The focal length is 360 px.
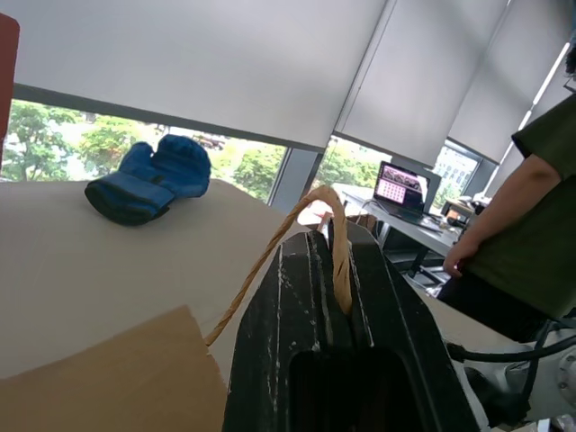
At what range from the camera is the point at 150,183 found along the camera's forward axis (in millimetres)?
622

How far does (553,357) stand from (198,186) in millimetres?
621

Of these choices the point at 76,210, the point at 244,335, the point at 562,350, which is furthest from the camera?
the point at 76,210

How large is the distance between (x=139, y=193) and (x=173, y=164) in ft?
0.57

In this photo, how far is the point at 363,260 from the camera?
0.07 m

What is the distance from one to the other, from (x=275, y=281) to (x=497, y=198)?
3.579 ft

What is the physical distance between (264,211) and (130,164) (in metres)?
0.31

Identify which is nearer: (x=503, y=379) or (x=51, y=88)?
(x=503, y=379)

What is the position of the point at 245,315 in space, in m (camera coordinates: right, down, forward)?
(-0.008, 0.019, 0.068)

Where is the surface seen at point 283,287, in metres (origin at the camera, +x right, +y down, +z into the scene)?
(-0.001, 0.013, 0.066)

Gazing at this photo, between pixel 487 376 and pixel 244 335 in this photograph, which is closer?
pixel 244 335

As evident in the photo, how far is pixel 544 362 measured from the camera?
29.1 centimetres

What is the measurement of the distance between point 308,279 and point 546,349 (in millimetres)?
318

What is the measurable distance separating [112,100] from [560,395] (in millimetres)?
951

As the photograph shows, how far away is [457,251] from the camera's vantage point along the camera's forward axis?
3.492 feet

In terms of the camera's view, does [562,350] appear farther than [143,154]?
No

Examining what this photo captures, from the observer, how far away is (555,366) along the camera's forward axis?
0.943ft

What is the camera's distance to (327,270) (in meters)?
0.07

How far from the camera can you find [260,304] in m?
0.07

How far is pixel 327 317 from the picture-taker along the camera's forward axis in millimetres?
61

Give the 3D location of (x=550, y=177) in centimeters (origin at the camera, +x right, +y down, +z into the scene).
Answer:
(66.9, -10.0, 89.4)

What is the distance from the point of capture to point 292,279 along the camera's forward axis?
68 mm

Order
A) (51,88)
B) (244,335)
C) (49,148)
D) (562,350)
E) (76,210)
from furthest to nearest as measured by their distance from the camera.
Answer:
(49,148)
(51,88)
(76,210)
(562,350)
(244,335)
